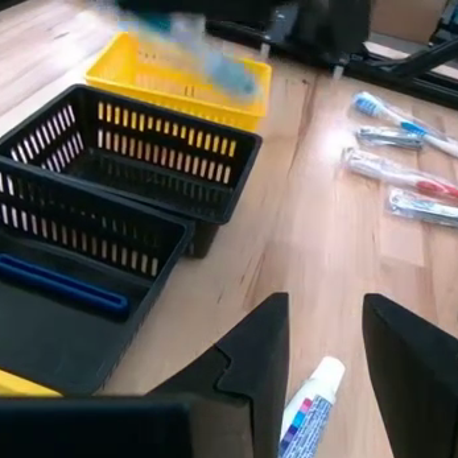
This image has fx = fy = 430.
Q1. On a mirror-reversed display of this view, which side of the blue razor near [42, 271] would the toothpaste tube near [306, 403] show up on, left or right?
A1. Left.

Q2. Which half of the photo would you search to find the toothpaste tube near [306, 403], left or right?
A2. Right.

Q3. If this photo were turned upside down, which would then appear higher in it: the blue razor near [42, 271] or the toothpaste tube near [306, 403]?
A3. The toothpaste tube.

